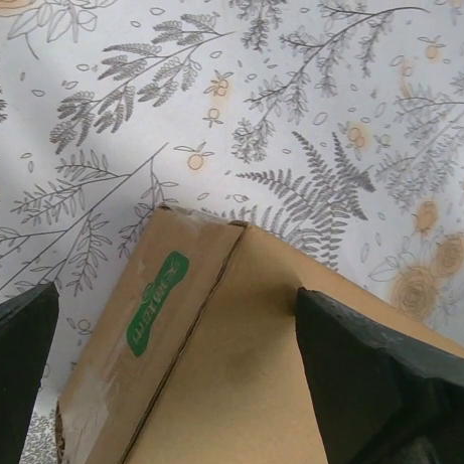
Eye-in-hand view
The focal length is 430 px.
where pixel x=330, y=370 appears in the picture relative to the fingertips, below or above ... below
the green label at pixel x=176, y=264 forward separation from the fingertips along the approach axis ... 0.02 metres
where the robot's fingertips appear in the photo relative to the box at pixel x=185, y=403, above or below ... above
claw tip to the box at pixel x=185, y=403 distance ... 0.03 metres
